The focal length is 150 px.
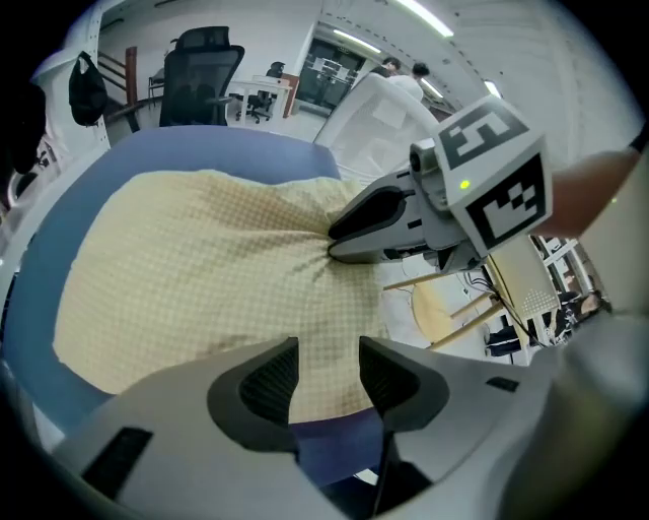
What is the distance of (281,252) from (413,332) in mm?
1200

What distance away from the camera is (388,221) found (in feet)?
0.41

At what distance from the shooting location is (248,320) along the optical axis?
103 millimetres

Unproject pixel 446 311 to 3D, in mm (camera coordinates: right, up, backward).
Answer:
(724, -294, -763)

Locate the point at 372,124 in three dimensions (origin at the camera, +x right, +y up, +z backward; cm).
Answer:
(12.8, 38.5, -33.0)

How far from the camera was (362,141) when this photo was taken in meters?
0.40

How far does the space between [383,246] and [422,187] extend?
56 millimetres

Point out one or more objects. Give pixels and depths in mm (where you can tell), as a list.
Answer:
- black office chair (198, 81)
- pants (203, 264): 106 mm

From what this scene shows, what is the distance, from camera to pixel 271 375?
0.246ft

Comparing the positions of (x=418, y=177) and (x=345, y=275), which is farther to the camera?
(x=345, y=275)

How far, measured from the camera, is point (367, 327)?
13.2 centimetres

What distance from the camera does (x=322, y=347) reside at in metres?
0.11

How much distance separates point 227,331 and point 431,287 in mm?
1034

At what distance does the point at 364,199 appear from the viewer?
0.16m

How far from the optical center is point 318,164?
0.928 ft

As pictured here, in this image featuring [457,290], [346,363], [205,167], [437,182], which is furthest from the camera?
[457,290]

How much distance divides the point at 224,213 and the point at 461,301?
84.47 inches

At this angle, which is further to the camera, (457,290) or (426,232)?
(457,290)
